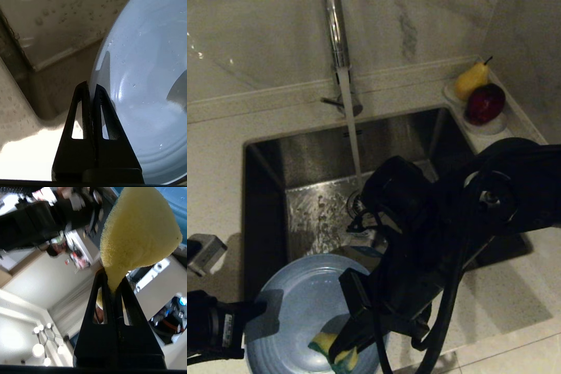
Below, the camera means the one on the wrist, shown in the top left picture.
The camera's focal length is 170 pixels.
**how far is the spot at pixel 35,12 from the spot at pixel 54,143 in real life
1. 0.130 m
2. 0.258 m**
2. 0.258 m

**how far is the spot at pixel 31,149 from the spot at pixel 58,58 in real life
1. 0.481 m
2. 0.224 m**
2. 0.224 m

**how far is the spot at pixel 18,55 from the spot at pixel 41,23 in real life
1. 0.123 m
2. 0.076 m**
2. 0.076 m

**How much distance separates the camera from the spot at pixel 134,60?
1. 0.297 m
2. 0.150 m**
2. 0.150 m

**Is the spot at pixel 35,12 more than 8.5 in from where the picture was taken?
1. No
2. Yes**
2. Yes

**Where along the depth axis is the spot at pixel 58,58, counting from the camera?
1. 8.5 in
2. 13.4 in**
2. 13.4 in

